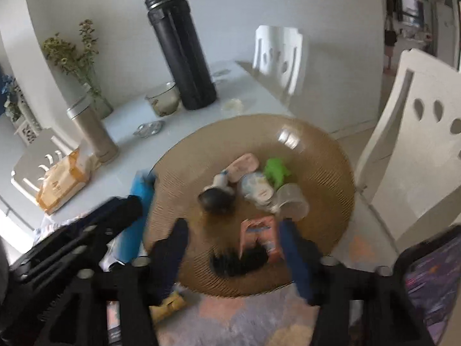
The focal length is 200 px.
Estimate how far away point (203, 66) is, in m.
0.466
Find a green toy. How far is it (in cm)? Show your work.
Position in the image: (277, 170)
Opposite edges: (266, 178), (284, 165)
Apparent span = √((284 - 266)² + (178 - 165)²) = 22 px
Physical span ≈ 3.3 cm
Depth = focal length × physical span / apparent span = 200 × 3.3 / 22 = 30.0 cm
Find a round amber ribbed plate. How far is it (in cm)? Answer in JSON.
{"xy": [323, 152], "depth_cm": 23.3}
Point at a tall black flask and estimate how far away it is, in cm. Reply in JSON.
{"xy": [181, 49], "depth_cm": 40.3}
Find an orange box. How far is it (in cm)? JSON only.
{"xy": [259, 236], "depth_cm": 21.7}
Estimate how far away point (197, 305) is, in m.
0.197
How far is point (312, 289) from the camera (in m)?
0.065
